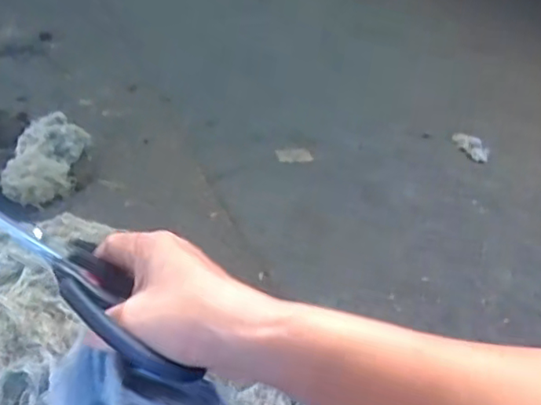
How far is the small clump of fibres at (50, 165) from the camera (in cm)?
121.4
